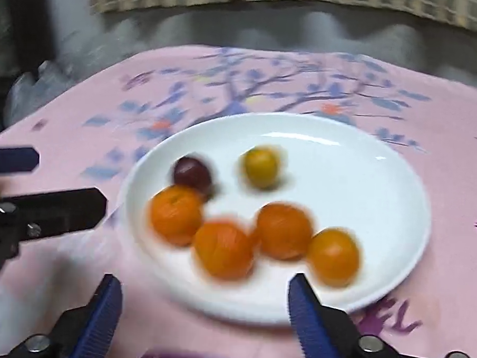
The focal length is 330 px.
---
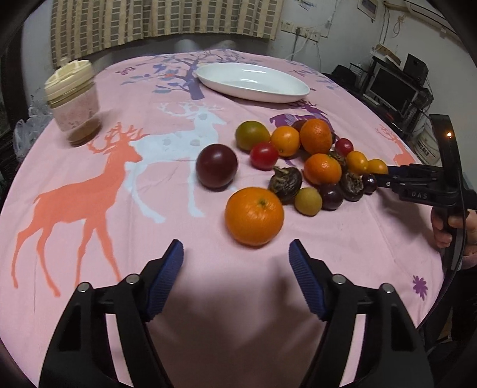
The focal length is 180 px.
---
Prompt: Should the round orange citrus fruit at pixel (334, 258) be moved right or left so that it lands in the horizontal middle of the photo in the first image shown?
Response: Left

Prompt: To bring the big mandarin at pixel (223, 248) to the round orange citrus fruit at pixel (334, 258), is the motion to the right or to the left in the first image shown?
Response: Right

